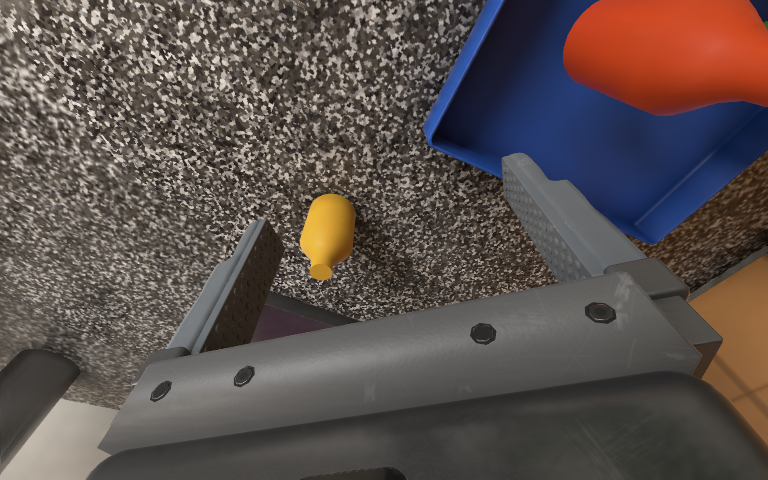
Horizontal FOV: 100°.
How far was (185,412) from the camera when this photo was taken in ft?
0.216

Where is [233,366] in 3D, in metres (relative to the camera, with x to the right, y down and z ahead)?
(-0.033, 0.028, 0.072)

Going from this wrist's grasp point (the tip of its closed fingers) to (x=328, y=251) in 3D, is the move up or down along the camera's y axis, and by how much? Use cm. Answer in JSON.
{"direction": "down", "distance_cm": 2.9}

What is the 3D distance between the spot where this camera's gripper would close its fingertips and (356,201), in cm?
30.2

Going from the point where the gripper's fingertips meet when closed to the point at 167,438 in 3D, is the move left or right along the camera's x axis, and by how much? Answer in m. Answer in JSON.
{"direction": "left", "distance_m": 0.042}

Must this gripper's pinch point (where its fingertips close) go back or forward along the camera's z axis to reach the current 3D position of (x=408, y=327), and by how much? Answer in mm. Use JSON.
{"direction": "back", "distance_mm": 87}

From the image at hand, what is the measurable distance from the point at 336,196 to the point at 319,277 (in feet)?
0.398

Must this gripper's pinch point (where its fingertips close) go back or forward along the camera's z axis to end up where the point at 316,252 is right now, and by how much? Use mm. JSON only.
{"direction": "forward", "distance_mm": 209}

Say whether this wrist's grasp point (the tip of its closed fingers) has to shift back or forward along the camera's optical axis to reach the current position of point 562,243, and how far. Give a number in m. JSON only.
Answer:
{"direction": "back", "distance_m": 0.061}

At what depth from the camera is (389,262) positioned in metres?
0.519

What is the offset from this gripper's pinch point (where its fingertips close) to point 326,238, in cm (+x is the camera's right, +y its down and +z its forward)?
(-6.5, 1.4, 21.5)

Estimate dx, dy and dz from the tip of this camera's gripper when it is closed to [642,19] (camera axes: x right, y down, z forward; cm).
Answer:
(17.1, -13.0, 5.9)

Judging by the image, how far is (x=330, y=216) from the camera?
387 mm

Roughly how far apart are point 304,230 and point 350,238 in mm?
55

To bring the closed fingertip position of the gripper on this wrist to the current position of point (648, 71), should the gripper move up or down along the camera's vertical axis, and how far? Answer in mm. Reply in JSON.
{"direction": "up", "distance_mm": 91}

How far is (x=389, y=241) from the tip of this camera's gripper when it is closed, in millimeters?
340

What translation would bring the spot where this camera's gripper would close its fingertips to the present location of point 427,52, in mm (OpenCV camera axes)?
(47, -184, 190)

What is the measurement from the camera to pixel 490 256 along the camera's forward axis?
0.515 meters

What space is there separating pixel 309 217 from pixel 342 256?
66mm

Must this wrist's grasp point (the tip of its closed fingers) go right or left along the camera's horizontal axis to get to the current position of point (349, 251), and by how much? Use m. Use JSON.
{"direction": "left", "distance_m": 0.042}
